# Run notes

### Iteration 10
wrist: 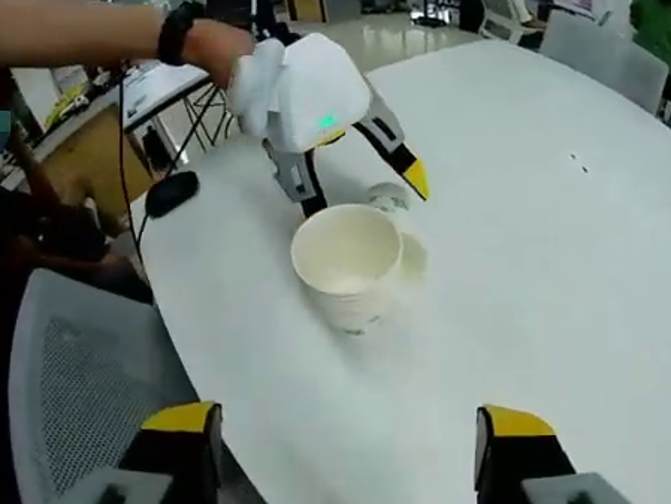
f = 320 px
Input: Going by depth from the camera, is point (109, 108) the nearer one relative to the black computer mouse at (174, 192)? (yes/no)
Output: No.
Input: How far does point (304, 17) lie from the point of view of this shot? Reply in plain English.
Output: 152.5 inches, roughly.
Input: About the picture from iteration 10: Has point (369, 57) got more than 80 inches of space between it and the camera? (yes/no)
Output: Yes.

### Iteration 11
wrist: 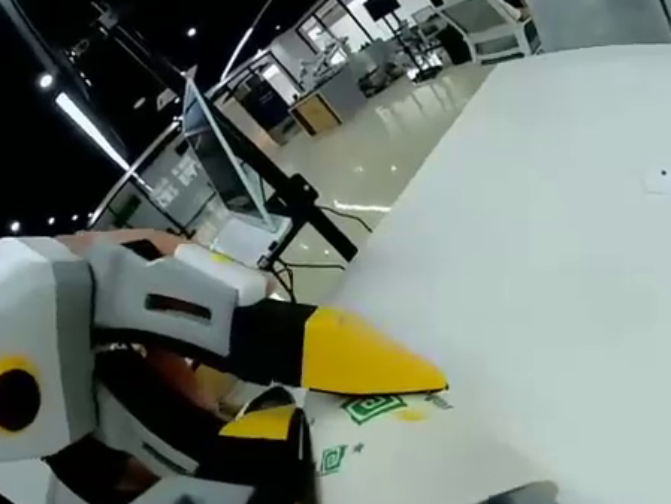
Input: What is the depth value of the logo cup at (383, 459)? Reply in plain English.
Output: 2.7 inches from the camera.
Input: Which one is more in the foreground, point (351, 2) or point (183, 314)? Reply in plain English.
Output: It looks like point (183, 314) is nearer.
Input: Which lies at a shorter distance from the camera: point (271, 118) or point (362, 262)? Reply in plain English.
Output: That would be point (362, 262).
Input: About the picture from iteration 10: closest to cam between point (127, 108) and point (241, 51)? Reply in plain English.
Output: Closer: point (241, 51)
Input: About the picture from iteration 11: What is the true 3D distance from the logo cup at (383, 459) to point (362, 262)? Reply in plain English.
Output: Roughly 18.9 inches in a straight line.

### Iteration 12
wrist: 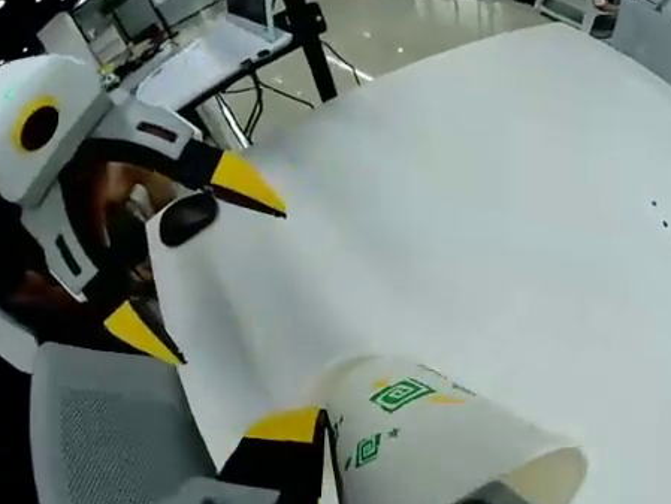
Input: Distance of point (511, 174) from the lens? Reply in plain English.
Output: About 13.0 inches.
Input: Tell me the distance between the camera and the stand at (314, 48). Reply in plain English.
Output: About 18.9 inches.
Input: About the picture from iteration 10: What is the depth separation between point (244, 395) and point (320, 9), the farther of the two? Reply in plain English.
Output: That's about 130.7 inches.
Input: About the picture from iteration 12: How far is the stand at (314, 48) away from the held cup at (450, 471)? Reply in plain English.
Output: The distance is about 23.7 inches.

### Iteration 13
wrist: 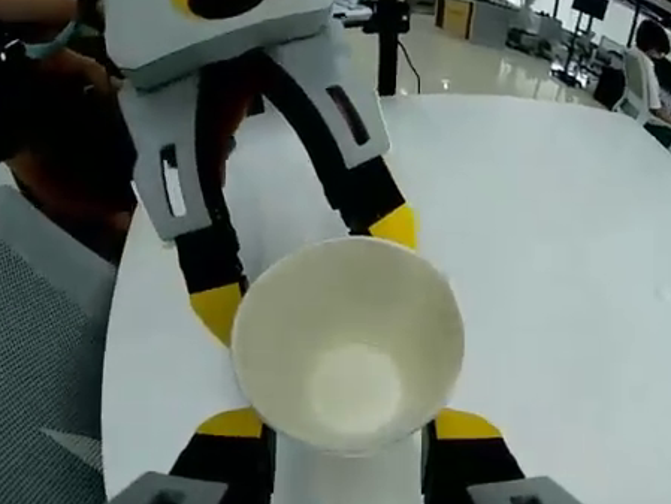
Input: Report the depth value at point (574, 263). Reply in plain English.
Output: Roughly 9.9 inches.
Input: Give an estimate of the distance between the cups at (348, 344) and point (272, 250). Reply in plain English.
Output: It comes to 6.5 inches.
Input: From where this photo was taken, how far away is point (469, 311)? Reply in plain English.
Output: Its depth is about 9.0 inches.
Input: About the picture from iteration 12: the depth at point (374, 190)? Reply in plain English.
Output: I'd estimate 14.4 inches.
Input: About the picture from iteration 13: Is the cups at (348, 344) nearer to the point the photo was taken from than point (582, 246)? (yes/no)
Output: Yes.

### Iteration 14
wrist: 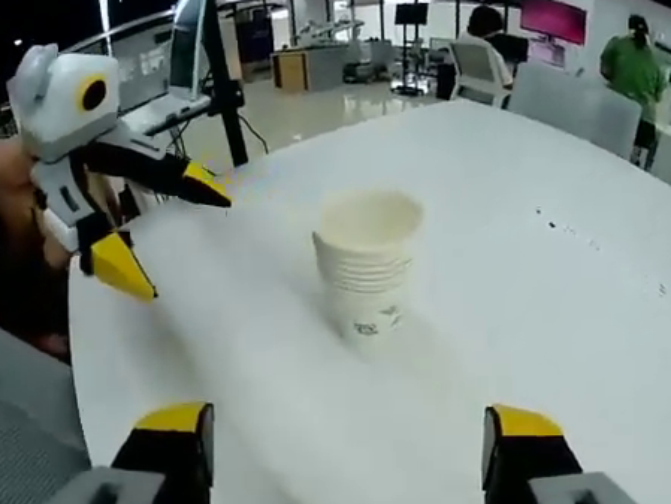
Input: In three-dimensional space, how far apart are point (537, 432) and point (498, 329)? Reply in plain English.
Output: ~8.2 inches
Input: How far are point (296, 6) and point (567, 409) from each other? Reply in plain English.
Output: Straight line: 271.1 inches.
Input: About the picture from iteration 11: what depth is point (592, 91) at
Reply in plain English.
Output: Approximately 16.0 inches.
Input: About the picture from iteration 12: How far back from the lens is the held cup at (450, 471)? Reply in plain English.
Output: About 1.9 inches from the camera.
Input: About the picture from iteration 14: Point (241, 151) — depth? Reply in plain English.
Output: It's roughly 25.4 inches from the lens.
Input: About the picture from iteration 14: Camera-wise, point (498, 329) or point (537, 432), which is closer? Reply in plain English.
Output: Point (537, 432) is in front.
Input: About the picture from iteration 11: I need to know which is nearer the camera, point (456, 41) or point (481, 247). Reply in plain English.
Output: Closer: point (481, 247)
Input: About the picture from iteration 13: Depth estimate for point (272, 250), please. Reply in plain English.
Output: It's roughly 10.9 inches from the lens.
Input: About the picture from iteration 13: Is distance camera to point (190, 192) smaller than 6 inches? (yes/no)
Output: Yes.
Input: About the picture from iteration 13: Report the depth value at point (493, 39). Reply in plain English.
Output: 130.9 inches from the camera.
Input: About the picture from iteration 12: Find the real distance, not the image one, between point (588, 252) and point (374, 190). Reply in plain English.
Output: I'd say 10.3 inches.
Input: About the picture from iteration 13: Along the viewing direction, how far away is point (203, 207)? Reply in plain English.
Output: It's about 4.4 inches away.
